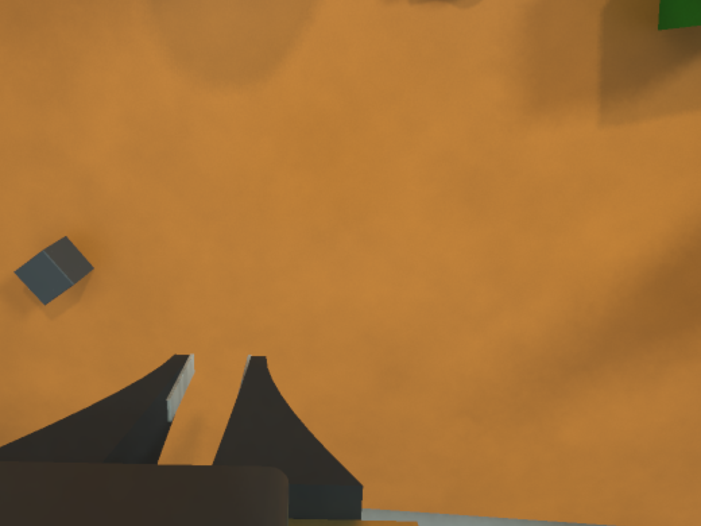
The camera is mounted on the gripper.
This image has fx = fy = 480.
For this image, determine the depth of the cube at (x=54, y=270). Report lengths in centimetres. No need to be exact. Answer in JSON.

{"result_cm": 24}

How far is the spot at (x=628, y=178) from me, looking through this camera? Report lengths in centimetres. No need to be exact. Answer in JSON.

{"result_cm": 25}

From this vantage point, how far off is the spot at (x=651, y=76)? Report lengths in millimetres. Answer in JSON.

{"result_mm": 233}

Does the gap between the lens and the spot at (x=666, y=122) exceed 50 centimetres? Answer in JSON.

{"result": false}

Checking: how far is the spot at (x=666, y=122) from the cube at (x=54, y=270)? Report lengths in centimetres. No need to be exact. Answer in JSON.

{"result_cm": 31}

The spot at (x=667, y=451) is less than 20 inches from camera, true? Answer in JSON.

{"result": true}

